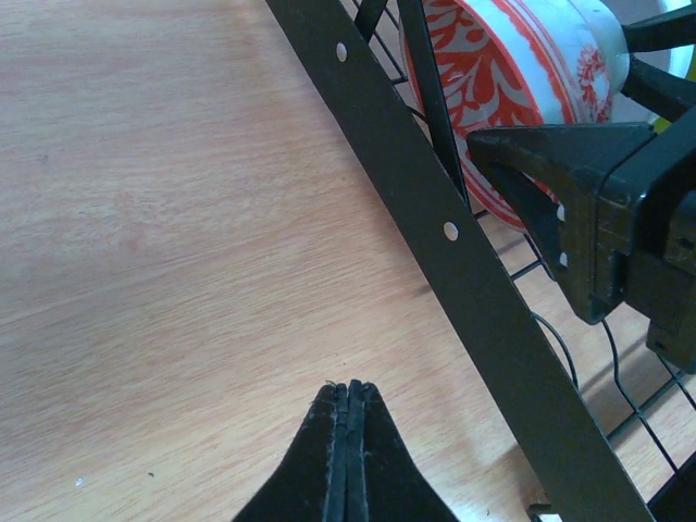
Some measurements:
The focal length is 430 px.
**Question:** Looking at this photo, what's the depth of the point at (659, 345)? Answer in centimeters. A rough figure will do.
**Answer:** 12

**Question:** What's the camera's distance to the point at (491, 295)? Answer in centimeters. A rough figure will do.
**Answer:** 16

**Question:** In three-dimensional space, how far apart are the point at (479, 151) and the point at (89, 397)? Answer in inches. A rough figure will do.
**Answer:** 7

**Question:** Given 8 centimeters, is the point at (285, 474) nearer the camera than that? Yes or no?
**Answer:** Yes.

